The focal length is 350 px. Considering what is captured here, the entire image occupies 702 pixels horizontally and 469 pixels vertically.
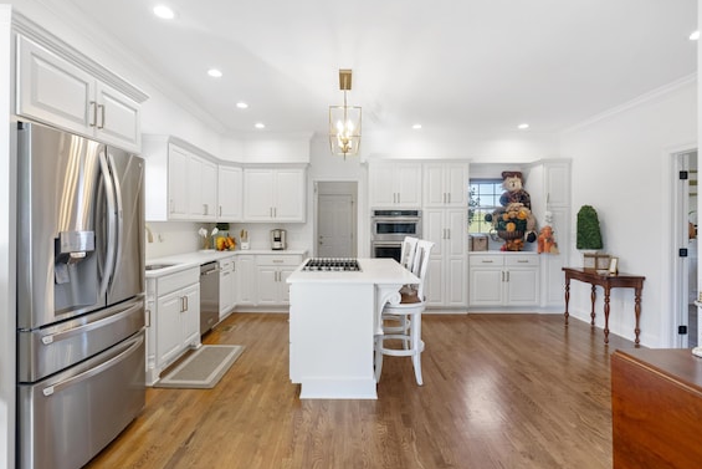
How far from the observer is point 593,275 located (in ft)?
13.9

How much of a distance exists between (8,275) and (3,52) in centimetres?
96

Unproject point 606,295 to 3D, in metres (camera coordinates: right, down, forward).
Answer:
(2.89, 0.69, 4.10)

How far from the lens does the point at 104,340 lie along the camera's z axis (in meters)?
1.93

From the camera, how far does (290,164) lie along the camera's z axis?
5.37 meters

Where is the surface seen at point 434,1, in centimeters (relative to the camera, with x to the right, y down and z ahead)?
(53, -150, 228)

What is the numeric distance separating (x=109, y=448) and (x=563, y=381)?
334 cm

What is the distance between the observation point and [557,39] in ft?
8.98

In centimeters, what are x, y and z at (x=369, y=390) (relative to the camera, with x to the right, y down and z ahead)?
(14, 118, 271)

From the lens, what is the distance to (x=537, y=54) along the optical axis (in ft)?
9.77

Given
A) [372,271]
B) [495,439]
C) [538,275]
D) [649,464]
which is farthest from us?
[538,275]

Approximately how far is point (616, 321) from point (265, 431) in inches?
171

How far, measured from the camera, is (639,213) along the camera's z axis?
13.4 feet

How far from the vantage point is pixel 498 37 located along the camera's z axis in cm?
272

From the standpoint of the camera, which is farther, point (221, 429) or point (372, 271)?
point (372, 271)

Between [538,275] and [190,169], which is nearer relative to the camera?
[190,169]

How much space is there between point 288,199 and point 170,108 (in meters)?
2.06

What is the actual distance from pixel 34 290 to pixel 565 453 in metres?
2.89

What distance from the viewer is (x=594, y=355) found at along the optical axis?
3.66 metres

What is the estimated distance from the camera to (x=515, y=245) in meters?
5.34

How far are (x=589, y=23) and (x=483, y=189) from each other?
3.33 metres

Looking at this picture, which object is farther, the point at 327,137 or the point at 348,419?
the point at 327,137

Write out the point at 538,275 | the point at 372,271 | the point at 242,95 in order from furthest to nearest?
the point at 538,275 → the point at 242,95 → the point at 372,271
